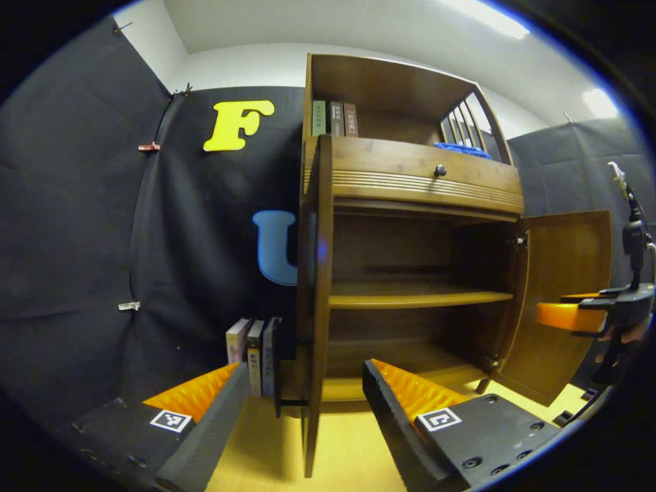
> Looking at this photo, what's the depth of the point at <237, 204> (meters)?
0.843
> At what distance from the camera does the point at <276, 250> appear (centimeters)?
86.6
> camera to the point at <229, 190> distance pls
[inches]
33.0
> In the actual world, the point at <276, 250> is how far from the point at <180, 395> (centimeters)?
80.0
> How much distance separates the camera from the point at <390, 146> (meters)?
0.470
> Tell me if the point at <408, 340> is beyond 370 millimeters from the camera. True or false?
True.
